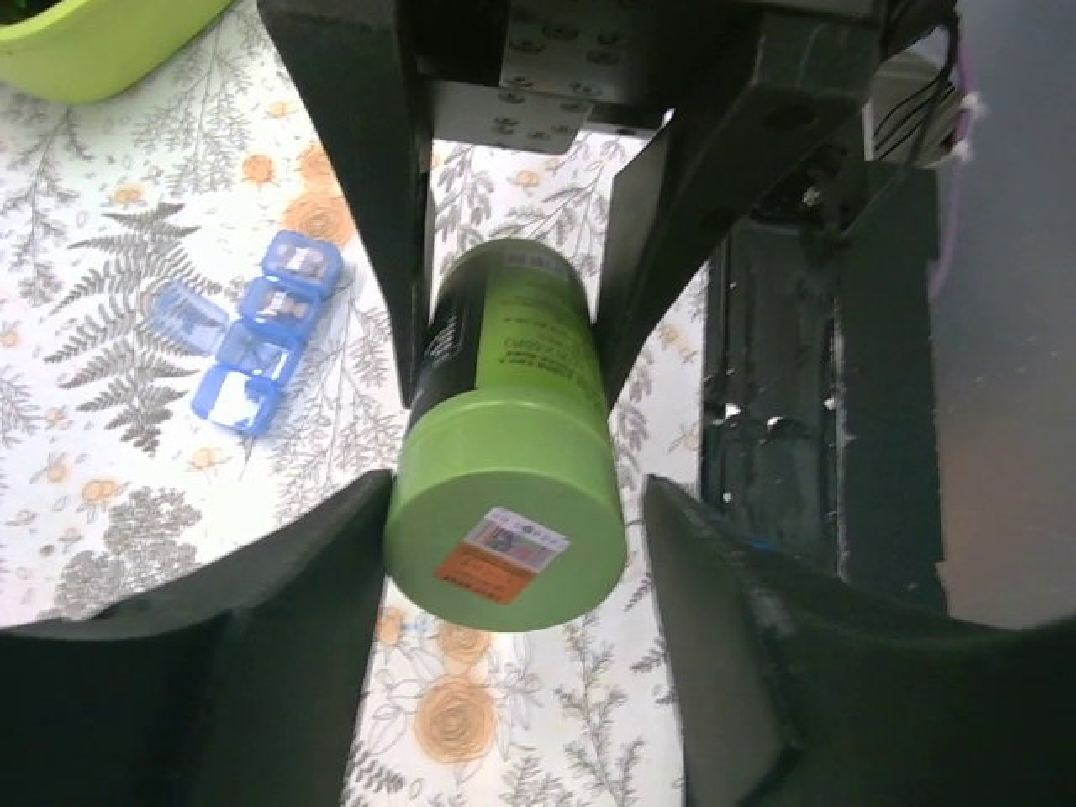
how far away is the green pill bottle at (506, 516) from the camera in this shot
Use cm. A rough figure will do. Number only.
12
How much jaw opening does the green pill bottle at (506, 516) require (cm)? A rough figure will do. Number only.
4
